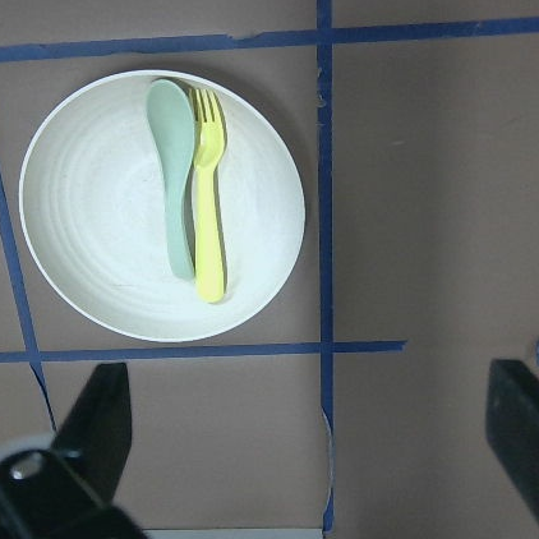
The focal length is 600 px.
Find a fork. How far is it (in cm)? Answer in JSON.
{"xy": [210, 276], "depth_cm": 44.0}
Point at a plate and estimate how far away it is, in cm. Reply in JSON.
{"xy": [91, 184], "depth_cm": 43.5}
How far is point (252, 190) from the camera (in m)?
0.431
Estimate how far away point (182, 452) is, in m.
0.518
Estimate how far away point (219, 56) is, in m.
0.402
